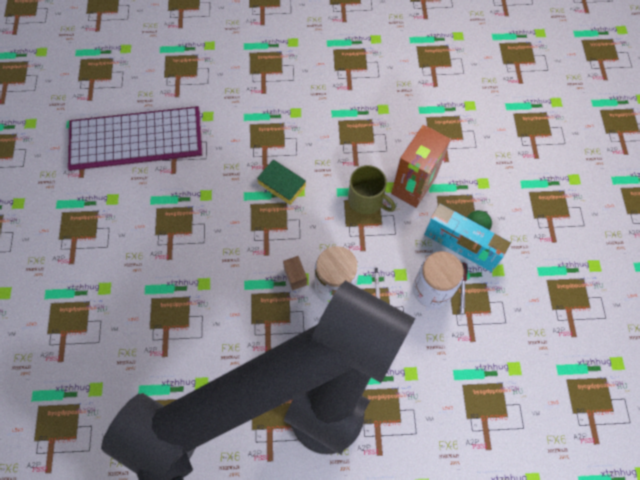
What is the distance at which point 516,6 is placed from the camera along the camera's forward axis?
5.081 ft

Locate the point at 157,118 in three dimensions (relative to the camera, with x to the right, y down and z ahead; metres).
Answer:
(-0.377, -0.282, 1.400)

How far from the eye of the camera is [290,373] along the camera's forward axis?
0.87 metres

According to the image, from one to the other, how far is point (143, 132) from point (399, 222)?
61.8 centimetres

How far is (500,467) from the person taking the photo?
44.59 inches

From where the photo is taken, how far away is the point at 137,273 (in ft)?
4.18

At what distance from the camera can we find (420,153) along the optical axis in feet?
3.94

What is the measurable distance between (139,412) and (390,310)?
43.0 cm

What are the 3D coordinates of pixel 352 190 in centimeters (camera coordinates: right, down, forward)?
(6.8, -10.3, 126.2)

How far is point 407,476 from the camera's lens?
1126 mm

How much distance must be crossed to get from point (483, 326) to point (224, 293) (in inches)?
21.16

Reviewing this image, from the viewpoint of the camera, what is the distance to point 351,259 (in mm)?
1141

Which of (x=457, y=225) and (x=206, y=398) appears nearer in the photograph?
(x=206, y=398)

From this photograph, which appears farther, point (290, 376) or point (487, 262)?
point (487, 262)

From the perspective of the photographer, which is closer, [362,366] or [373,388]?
[362,366]

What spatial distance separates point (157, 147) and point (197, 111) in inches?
5.03

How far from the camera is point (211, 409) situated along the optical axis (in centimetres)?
90.4
